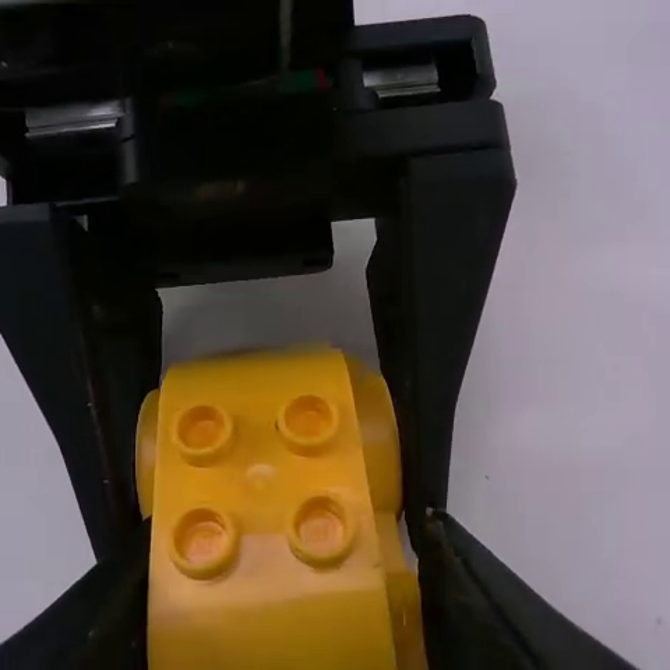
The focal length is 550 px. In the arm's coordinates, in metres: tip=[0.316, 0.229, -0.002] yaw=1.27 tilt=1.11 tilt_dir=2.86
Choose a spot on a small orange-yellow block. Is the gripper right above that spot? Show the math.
Small orange-yellow block: at (268, 452)
Where the gripper would land: (297, 542)
Error right in the picture ≈ -0.004 m
Error up in the picture ≈ 0.008 m
Picture right, in the arm's axes = (cos(yaw), sin(yaw)) = (cos(1.27), sin(1.27)) = (0.296, 0.955)
Picture up, in the arm's axes = (-sin(yaw), cos(yaw)) = (-0.955, 0.296)
Move = error right · picture right + error up · picture up = -0.004 · (0.296, 0.955) + 0.008 · (-0.955, 0.296) = (-0.009, -0.001) m
Target = tip + move = (0.316, 0.229) + (-0.009, -0.001) = (0.307, 0.228) m
Length of the move = √((-0.009)² + (-0.001)²) = 0.009 m
Lined up (within 0.02 m)? 0.009 < 0.02, so yes
